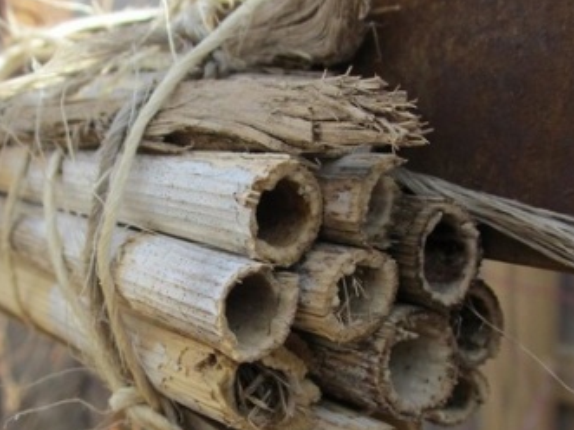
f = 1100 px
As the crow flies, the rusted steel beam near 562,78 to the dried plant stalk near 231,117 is 0.049 meters.
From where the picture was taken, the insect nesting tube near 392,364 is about 0.175 meters away.
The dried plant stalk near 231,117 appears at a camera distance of 0.168 meters.
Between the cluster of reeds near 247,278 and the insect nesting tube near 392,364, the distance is 0.030 meters.
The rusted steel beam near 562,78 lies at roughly 0.162 meters from the camera.
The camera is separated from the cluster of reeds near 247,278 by 0.162 meters.
